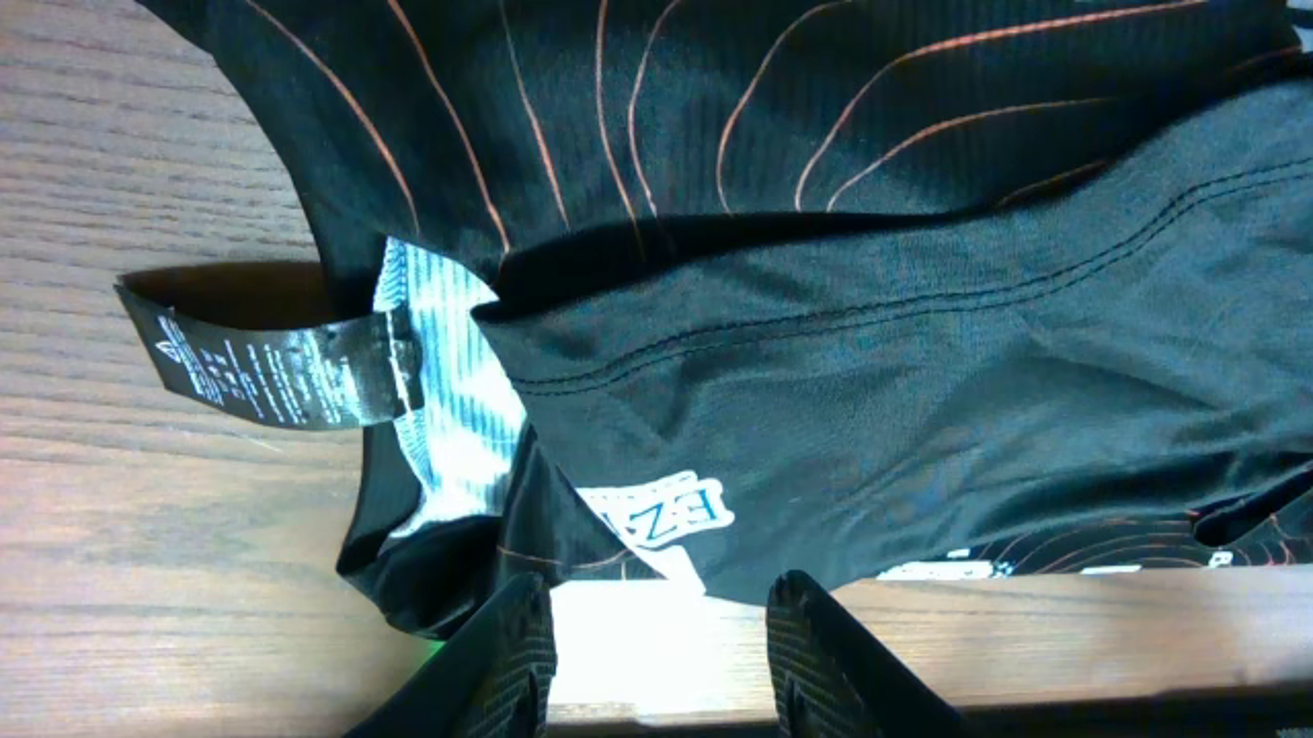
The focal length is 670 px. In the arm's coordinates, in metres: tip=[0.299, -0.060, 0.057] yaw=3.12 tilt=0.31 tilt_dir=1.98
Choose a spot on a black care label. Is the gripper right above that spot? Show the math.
Black care label: at (321, 378)
Where the gripper would land: (622, 353)
Gap right in the picture ≈ -0.061 m
Gap up in the picture ≈ -0.004 m
Picture right, in the arm's axes = (cos(yaw), sin(yaw)) = (cos(3.12), sin(3.12)) = (-1.000, 0.022)
Picture up, in the arm's axes = (-sin(yaw), cos(yaw)) = (-0.022, -1.000)
Move = gap right × picture right + gap up × picture up = -0.061 × (-1.000, 0.022) + (-0.004) × (-0.022, -1.000) = (0.061, 0.003) m
New position = tip + move = (0.299, -0.060) + (0.061, 0.003) = (0.360, -0.057) m
Distance to move = √(0.061² + 0.003²) = 0.061 m
Lined up (within 0.02 m)? 0.061 ≥ 0.02, so no
